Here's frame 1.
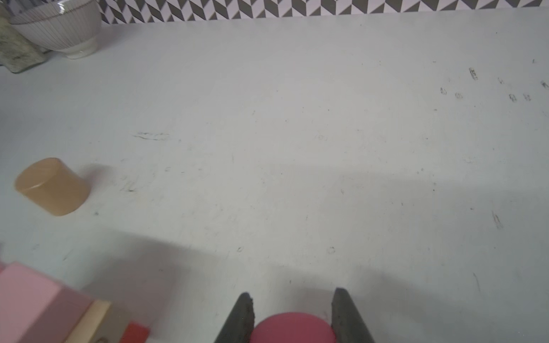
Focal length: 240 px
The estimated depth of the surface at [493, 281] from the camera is 0.111 meters.
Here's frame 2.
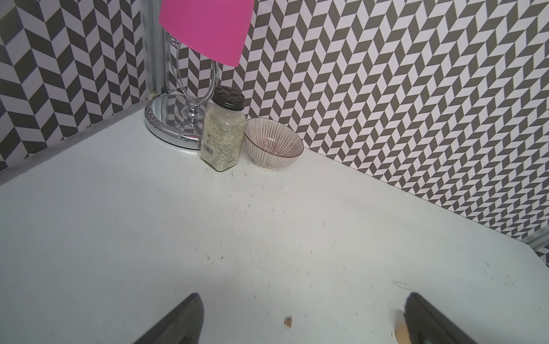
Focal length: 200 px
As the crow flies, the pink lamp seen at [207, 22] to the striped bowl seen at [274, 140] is 0.240 meters.
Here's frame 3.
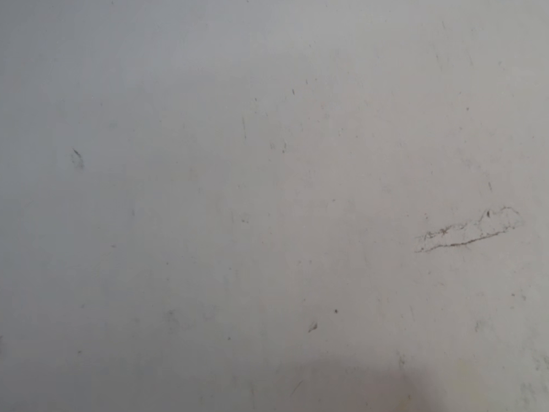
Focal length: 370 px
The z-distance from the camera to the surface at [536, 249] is 0.107 meters.
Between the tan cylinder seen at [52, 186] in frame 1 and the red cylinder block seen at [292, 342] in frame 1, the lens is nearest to the red cylinder block.
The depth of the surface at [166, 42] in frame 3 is 0.200 meters.
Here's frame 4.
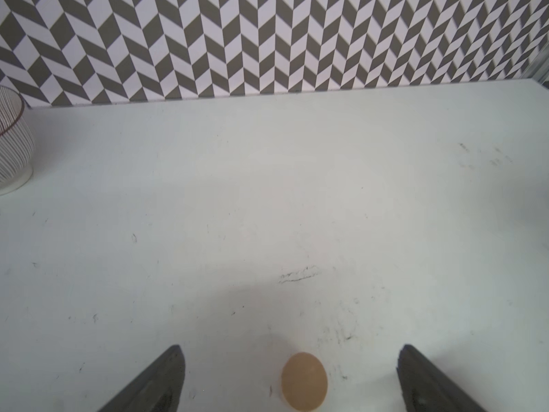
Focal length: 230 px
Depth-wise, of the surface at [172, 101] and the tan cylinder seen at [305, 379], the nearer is the tan cylinder seen at [305, 379].
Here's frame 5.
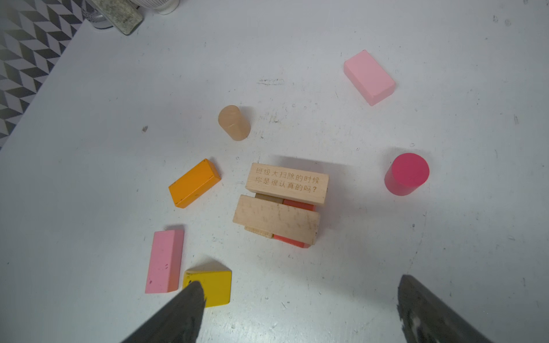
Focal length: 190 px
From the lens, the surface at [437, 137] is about 0.183 meters away.
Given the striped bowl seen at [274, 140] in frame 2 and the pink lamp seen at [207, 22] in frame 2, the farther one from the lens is the striped bowl.
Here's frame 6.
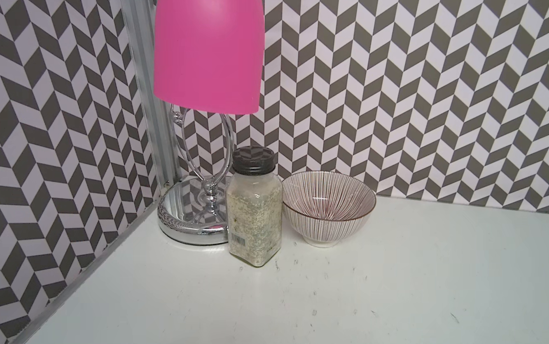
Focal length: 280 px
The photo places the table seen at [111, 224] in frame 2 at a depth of 0.247 meters.
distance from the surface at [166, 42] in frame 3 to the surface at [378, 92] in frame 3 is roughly 0.101 meters
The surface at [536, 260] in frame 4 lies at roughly 0.222 meters from the camera.
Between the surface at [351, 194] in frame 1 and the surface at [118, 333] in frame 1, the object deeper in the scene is the surface at [351, 194] in frame 1.
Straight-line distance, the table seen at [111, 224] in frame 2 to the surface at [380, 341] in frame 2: 0.340 meters.
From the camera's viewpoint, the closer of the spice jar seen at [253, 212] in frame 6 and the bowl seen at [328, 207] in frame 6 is the spice jar.
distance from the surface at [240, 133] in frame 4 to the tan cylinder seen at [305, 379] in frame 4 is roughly 0.278 meters
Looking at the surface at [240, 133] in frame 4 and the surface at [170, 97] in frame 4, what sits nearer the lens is the surface at [240, 133] in frame 4.
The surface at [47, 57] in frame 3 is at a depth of 0.213 meters.
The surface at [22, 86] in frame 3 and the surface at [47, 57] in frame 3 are 0.017 meters apart.
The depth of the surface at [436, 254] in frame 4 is 0.222 meters.
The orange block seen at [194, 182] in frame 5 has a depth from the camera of 0.237 meters.
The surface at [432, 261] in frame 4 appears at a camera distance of 0.217 meters.
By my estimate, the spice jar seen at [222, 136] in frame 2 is 0.317 meters from the camera.
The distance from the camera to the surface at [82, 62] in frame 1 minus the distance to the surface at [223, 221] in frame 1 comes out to 0.226 meters.
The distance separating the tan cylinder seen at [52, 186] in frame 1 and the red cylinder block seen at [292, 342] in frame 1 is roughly 0.191 meters.
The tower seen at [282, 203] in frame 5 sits 0.180 meters from the camera.
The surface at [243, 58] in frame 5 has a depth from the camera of 0.311 meters.
